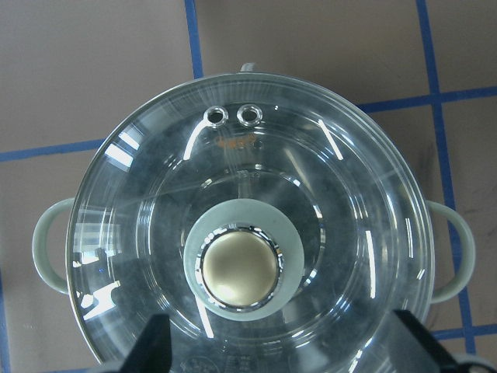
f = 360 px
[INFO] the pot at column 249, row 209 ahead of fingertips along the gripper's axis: 5 cm
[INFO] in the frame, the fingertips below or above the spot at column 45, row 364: Above
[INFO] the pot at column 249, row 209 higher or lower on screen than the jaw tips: Higher
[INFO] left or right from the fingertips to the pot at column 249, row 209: Left
